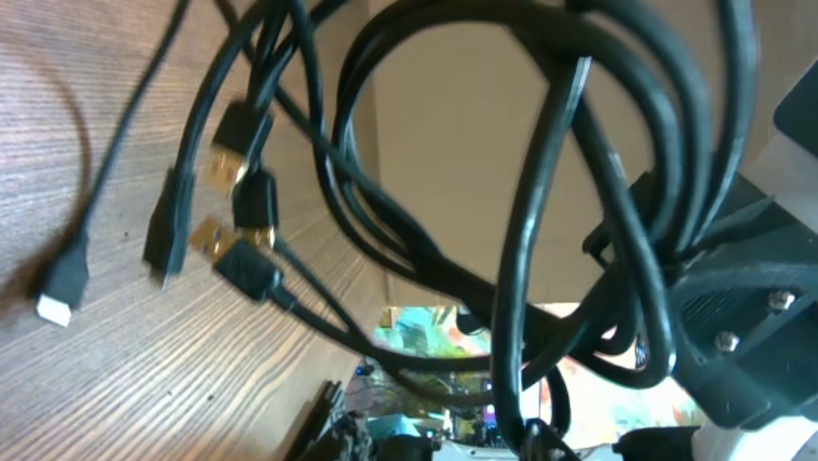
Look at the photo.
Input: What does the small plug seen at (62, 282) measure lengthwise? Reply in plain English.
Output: Judging from the image, the small plug seen at (62, 282) is about 1.9 inches long.
